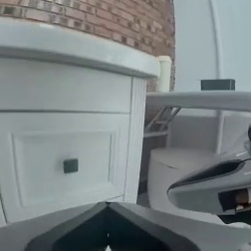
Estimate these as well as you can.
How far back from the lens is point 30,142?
Close to 23.0cm.
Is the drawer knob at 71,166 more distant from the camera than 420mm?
No.
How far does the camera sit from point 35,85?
That's 22.5cm.
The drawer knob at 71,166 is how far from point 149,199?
Around 73.1cm.
